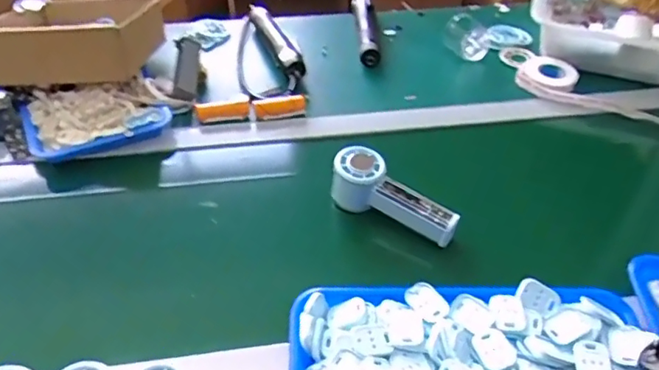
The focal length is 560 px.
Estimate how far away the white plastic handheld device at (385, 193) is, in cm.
66.6
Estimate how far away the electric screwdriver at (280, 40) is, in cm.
90.7
